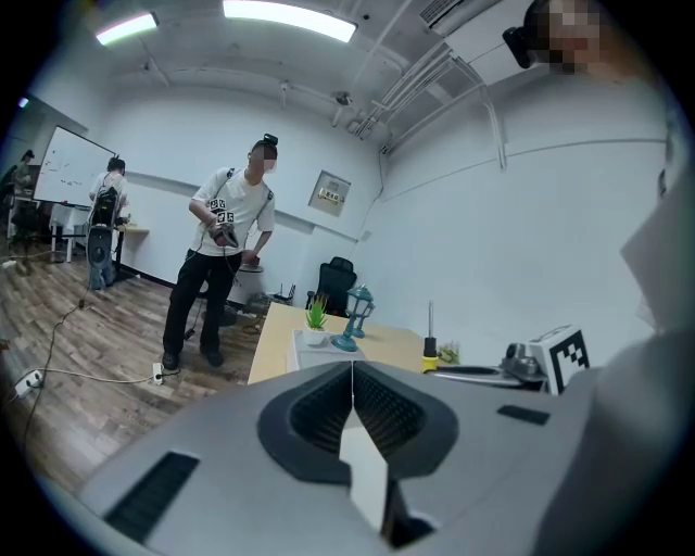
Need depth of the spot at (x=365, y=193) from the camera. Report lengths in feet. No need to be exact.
7 ft.
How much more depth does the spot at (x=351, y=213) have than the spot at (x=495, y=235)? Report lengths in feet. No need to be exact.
5 ft.
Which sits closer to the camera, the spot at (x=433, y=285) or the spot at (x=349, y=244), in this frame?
The spot at (x=433, y=285).
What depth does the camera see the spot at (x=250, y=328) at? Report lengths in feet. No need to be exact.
6 ft.
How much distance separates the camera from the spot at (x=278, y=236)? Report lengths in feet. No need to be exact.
7 ft.
